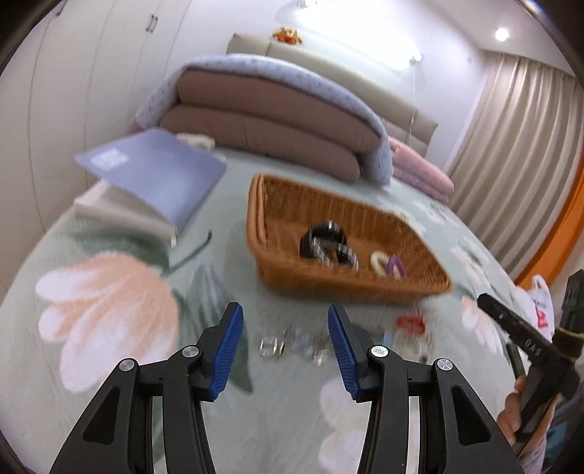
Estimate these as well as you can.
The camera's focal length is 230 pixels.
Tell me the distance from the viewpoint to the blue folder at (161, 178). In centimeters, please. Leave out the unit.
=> 26.0
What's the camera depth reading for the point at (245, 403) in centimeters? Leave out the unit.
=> 13.9
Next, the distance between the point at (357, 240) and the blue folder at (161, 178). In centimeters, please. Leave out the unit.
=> 31.7
